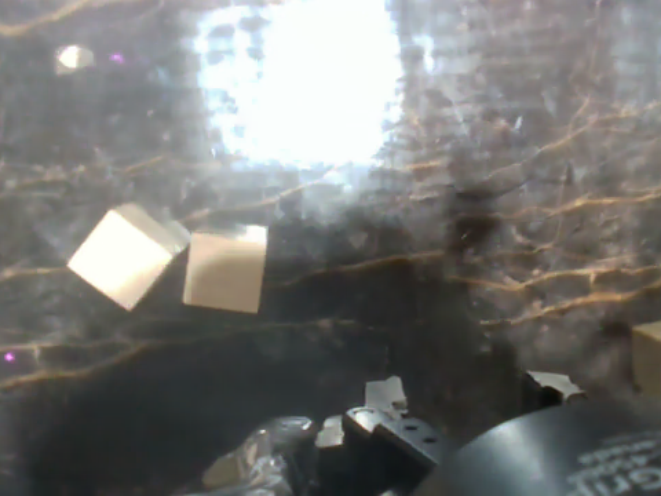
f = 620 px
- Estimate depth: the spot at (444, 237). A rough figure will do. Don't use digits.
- Twenty-nine centimetres
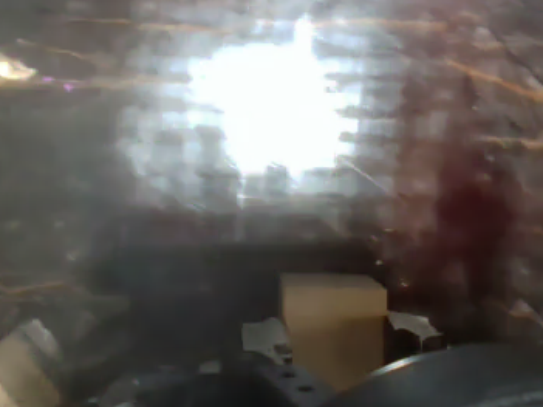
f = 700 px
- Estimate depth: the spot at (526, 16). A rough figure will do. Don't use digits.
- Twenty-four centimetres
